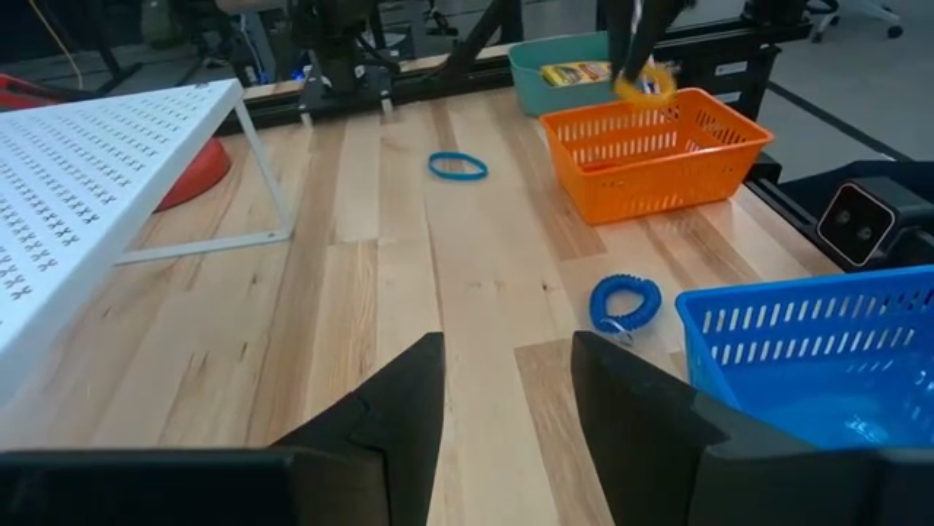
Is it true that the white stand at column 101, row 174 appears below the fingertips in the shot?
No.
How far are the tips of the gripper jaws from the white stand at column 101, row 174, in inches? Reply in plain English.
The straight-line distance between the gripper tips and the white stand at column 101, row 174 is 10 in.
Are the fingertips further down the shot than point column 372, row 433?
No.
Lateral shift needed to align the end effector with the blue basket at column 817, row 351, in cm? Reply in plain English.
The lateral offset of the blue basket at column 817, row 351 from the gripper fingertips is 18 cm to the right.
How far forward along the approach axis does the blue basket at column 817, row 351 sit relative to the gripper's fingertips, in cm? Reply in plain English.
In the gripper's forward direction, the gap from the tips to the blue basket at column 817, row 351 measures 13 cm.
